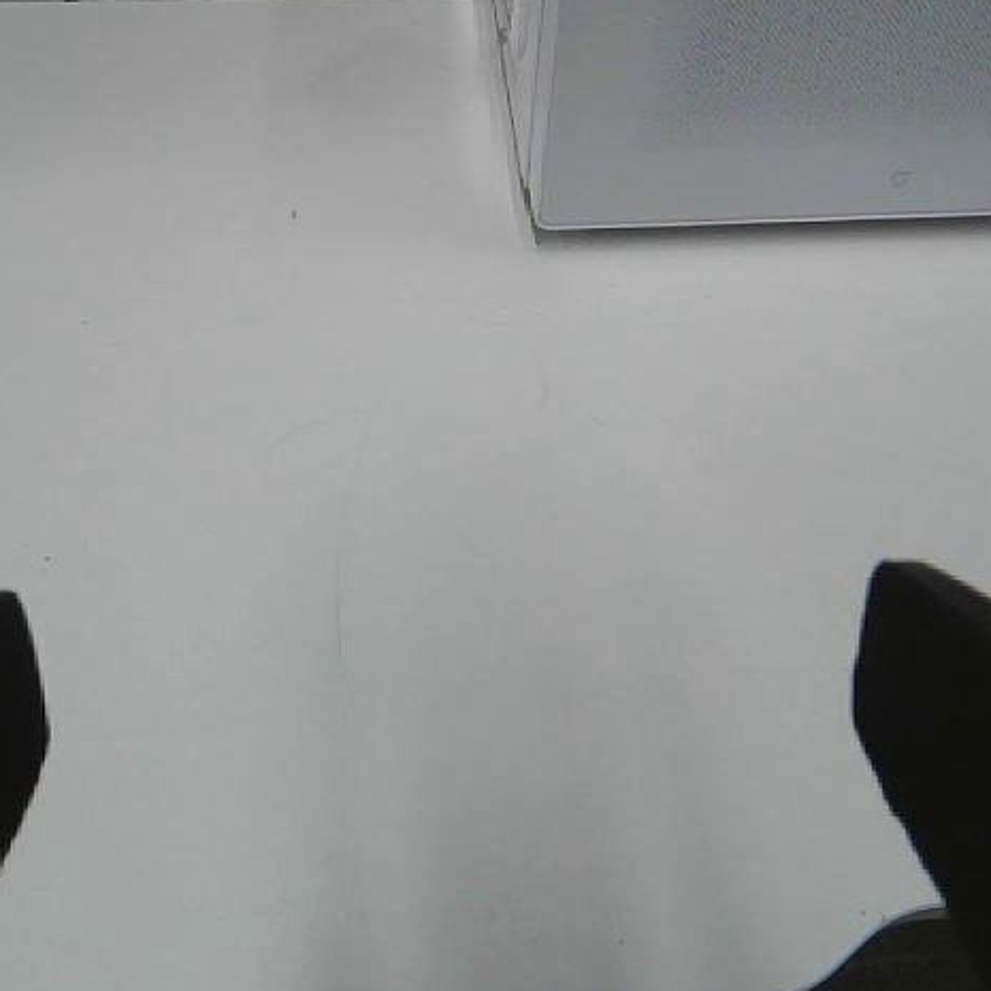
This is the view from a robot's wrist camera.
| end effector advance needed to reach the microwave located at <665, 107> (inches) | 15.7 |
| planar end effector move to the microwave located at <665, 107> (inches; positive means right and down) | (4.0, -2.0) |
